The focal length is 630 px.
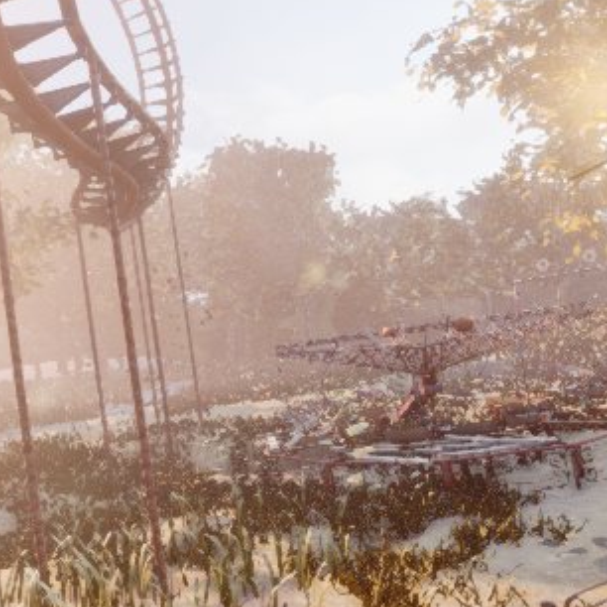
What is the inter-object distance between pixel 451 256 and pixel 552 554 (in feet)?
237

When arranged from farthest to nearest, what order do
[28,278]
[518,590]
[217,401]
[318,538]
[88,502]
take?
[217,401] → [28,278] → [88,502] → [318,538] → [518,590]

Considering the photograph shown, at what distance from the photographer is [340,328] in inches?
2625

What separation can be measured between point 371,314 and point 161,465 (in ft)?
142

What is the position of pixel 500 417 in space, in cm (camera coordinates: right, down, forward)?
(742, 453, 2631)

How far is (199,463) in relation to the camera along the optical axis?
2469 centimetres

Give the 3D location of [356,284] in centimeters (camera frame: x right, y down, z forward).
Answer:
(489, -181, 6827)

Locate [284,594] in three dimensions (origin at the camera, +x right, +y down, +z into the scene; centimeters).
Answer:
(-39, 506, 1093)

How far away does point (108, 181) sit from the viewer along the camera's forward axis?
35.0 ft

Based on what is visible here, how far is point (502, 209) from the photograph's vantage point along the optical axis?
77.4 metres

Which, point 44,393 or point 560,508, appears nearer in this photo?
point 560,508

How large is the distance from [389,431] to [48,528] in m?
10.3

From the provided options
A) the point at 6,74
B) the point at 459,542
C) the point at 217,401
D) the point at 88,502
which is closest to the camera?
the point at 6,74

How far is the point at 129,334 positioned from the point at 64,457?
12806 millimetres

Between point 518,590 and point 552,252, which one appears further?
point 552,252

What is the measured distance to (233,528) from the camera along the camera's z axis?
1395 cm

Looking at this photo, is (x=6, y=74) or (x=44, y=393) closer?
(x=6, y=74)

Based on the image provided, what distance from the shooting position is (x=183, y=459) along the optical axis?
2501cm

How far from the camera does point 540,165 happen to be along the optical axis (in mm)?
48045

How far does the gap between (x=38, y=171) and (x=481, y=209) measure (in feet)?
172

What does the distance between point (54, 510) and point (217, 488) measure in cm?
483

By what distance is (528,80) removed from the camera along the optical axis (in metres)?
43.5

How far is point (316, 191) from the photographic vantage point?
81.3 metres
